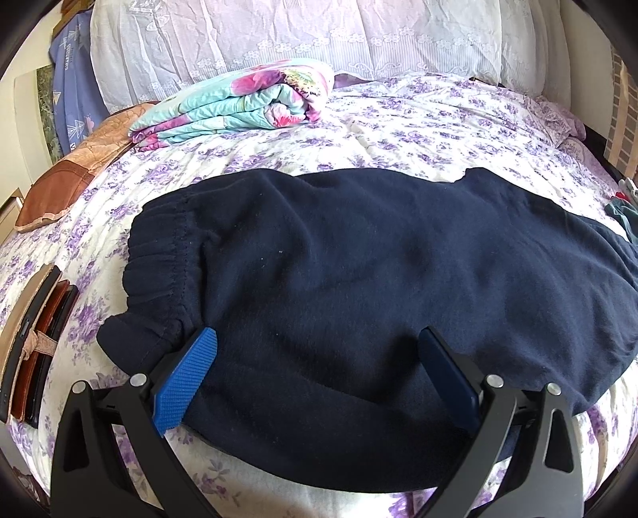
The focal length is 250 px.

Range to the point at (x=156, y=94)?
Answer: About 594 mm.
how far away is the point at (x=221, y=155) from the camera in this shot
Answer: About 308 mm.
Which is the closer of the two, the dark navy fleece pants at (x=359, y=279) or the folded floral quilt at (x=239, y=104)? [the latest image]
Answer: The dark navy fleece pants.
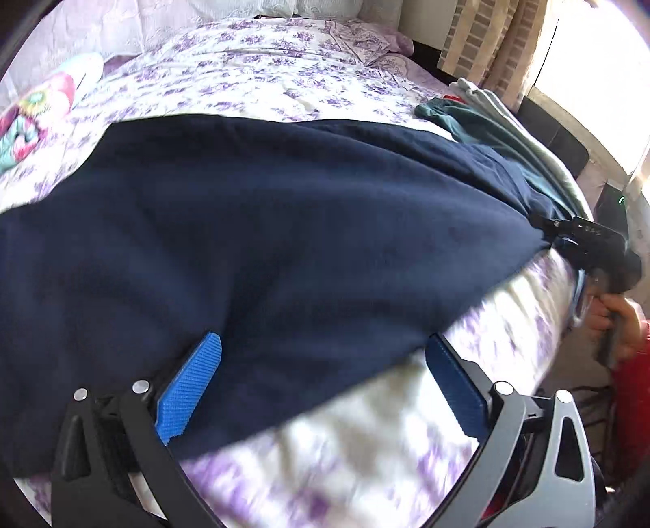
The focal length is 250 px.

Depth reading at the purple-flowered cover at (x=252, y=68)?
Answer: About 385 mm.
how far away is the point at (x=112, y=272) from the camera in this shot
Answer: About 97 mm.
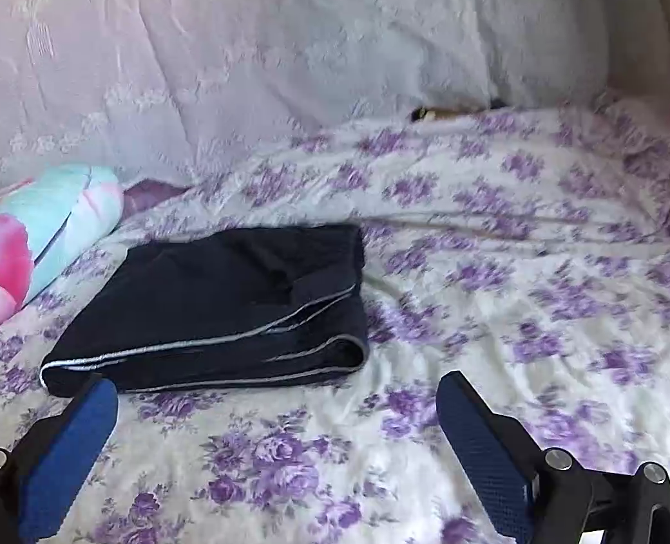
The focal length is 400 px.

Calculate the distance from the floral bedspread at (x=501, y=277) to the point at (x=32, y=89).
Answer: About 754 mm.
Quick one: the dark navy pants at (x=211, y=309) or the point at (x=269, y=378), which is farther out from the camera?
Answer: The dark navy pants at (x=211, y=309).
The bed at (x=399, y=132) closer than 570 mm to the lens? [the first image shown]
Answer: Yes.
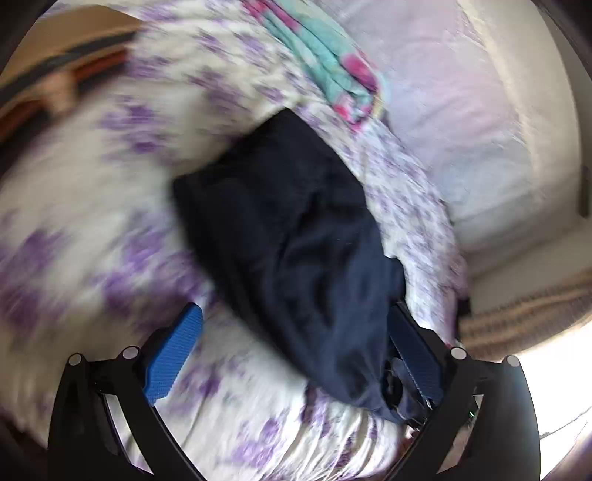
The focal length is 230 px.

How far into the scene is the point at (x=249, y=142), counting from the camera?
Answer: About 130 mm.
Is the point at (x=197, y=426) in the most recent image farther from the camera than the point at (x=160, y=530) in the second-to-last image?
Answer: No.
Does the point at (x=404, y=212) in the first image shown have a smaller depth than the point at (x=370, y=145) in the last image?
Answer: Yes.
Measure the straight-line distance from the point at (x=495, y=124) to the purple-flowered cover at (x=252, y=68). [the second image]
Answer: About 488 mm.
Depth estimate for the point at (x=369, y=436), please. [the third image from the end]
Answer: About 87 mm.
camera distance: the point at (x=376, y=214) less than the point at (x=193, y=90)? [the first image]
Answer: Yes.
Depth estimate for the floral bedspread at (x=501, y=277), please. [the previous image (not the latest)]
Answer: About 341 mm.
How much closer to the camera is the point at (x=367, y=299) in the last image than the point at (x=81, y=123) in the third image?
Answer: 304 mm.
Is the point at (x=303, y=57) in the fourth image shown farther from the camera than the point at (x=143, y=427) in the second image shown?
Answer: Yes.
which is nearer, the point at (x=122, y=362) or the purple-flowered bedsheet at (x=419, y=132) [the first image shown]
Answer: The point at (x=122, y=362).
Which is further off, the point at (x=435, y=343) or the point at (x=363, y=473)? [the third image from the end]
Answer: The point at (x=435, y=343).
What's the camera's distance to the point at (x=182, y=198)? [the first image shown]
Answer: About 131 mm.
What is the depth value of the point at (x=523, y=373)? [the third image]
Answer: About 234 mm.
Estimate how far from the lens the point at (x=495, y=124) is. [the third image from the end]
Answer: About 309 mm.
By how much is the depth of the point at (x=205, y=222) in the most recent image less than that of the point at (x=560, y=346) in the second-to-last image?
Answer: 151 mm.
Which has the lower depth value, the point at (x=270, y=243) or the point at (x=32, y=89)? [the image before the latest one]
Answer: The point at (x=270, y=243).
